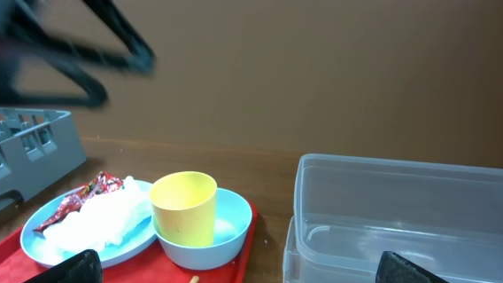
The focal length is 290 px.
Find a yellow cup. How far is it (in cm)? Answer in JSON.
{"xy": [183, 191], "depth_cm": 35.2}
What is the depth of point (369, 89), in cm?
54.4
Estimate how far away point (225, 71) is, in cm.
58.4
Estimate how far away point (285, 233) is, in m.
0.390
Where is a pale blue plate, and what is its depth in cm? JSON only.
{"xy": [40, 249], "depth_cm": 34.5}
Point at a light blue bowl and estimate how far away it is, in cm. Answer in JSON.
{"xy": [199, 258], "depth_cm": 31.0}
